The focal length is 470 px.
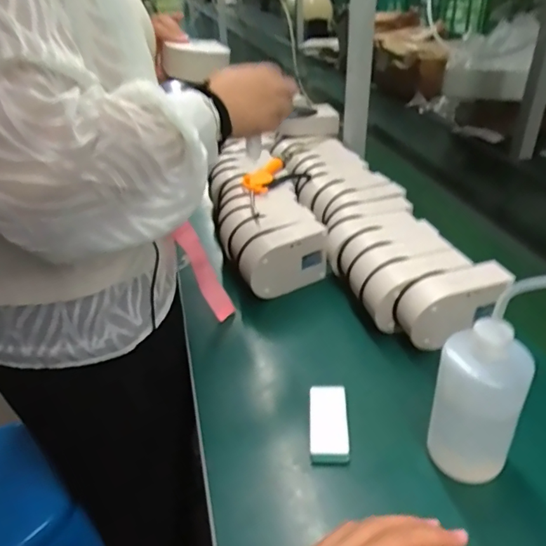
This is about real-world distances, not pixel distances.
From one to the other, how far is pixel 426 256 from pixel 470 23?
2.121 meters

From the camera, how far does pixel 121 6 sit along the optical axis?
0.464 meters

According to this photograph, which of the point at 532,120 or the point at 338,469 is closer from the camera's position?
the point at 338,469

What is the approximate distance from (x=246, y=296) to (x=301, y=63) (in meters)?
1.886

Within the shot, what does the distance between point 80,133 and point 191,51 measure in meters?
0.371

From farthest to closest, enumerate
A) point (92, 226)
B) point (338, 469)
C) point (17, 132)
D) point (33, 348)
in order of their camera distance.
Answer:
point (33, 348) > point (338, 469) > point (92, 226) > point (17, 132)

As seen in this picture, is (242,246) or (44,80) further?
(242,246)

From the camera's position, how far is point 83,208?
0.395 metres

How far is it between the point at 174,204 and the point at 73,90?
137mm

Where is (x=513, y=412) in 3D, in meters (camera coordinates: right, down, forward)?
(0.210, 0.123, 0.415)

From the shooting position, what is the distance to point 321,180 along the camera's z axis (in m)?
0.871

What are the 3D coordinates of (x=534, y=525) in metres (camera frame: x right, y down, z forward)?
(0.331, 0.319, 0.599)

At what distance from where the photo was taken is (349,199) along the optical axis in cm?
80.3

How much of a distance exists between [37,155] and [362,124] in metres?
0.766

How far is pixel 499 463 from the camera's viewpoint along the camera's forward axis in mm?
458

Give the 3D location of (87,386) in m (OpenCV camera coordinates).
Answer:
(-0.263, 0.162, 0.673)

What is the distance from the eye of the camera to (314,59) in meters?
2.252

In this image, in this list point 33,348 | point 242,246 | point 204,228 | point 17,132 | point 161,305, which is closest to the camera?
point 17,132

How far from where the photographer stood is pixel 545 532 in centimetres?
59.5

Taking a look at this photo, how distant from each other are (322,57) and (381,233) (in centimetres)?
175.3

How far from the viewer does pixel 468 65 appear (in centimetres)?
117.7

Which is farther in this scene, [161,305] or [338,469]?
[161,305]

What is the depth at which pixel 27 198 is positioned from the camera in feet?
1.174
